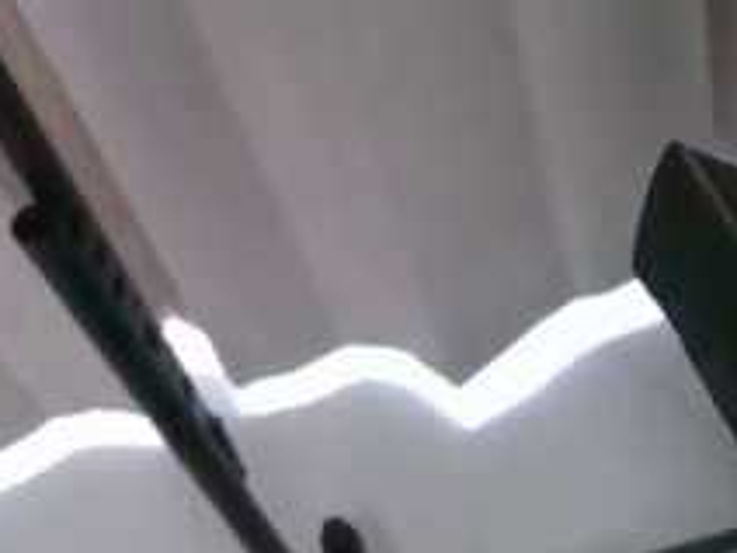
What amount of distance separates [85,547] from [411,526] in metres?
0.354

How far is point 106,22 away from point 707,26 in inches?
22.07

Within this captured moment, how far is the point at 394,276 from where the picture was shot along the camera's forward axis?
1257 millimetres

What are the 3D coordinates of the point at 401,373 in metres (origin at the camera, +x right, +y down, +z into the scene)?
(0.028, 0.107, 1.288)

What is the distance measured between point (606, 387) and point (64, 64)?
0.647 metres

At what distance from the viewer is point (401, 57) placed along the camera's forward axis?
1.042 m

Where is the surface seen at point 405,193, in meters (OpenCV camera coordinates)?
(0.030, -0.083, 1.164)

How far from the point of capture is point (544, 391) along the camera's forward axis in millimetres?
1255

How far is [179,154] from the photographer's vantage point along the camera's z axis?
3.498 feet

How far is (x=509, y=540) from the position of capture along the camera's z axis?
117.6 centimetres

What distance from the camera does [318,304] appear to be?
1.262 metres

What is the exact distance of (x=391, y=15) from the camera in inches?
39.65

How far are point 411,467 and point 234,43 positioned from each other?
1.626 ft

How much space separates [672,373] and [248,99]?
52.1 cm

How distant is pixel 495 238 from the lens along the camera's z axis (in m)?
1.246

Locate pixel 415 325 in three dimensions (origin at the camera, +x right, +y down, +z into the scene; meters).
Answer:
(0.043, 0.053, 1.283)

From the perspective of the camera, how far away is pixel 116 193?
109.3 centimetres

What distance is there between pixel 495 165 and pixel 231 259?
281 mm
